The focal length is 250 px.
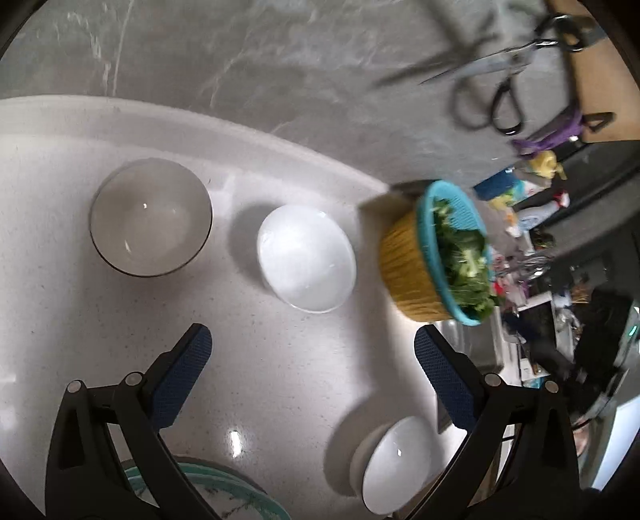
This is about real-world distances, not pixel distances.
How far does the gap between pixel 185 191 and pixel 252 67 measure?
0.163m

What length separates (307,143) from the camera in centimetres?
31.8

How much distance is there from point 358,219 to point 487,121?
0.284m

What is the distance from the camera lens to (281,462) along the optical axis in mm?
210

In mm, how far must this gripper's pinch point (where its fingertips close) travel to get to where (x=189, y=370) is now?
70

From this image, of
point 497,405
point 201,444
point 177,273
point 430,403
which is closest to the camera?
point 497,405

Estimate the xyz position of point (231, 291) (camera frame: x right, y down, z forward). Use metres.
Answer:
(-0.091, 0.035, 0.265)

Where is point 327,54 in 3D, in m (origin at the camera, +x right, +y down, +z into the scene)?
(0.014, -0.212, 0.192)

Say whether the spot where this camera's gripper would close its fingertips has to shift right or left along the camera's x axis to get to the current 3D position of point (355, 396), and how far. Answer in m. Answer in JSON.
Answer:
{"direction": "right", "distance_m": 0.056}

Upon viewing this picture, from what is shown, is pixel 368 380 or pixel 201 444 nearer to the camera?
pixel 201 444

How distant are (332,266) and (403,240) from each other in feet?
0.473

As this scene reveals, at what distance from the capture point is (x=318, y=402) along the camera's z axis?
269mm

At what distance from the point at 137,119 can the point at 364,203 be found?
39.2cm

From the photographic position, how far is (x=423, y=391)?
0.377m

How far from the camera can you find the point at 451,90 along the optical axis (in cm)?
22.4

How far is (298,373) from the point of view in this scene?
0.270 m

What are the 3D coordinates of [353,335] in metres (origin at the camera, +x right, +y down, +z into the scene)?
(0.055, 0.105, 0.336)

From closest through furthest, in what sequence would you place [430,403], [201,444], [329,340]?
[201,444] → [329,340] → [430,403]

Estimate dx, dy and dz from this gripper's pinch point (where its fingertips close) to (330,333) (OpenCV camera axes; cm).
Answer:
(2.2, 6.1, 18.6)

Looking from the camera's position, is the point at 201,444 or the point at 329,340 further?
the point at 329,340

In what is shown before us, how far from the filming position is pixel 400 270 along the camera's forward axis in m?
0.397

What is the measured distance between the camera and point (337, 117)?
0.280 m

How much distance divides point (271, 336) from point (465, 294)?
0.983 ft

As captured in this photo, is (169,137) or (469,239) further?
(469,239)

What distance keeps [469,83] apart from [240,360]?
43.0 cm

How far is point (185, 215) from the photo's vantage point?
262 millimetres

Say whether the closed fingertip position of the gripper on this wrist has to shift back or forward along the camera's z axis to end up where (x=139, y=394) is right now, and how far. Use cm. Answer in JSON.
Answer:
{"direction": "back", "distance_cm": 7.6}
